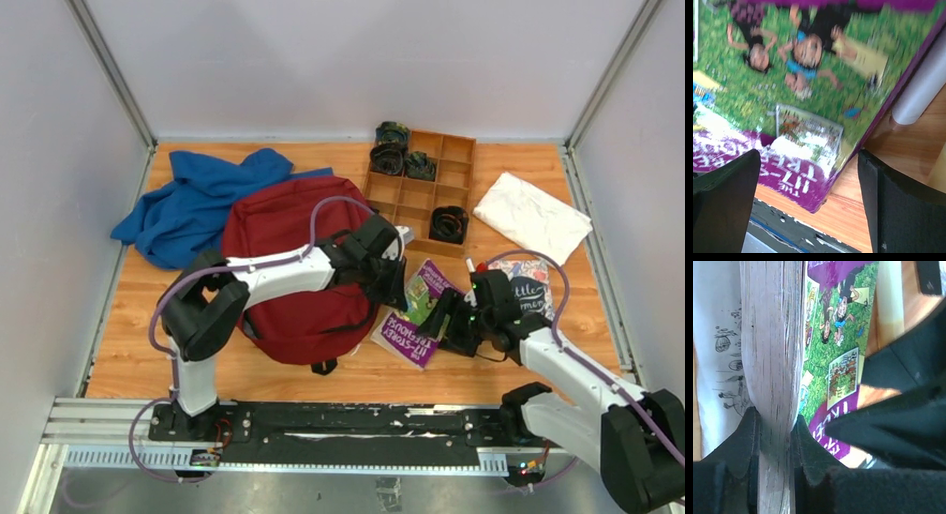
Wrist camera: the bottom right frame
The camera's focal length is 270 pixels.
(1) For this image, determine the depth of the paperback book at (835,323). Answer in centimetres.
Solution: Approximately 17.4 centimetres.
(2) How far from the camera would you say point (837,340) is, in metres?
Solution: 0.184 metres from the camera.
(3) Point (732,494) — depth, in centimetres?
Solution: Approximately 4.1 centimetres.
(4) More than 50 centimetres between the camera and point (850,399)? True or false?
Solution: False
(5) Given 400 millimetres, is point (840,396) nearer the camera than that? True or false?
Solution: True
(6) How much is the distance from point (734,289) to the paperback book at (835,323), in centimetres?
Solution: I get 6.5 centimetres.
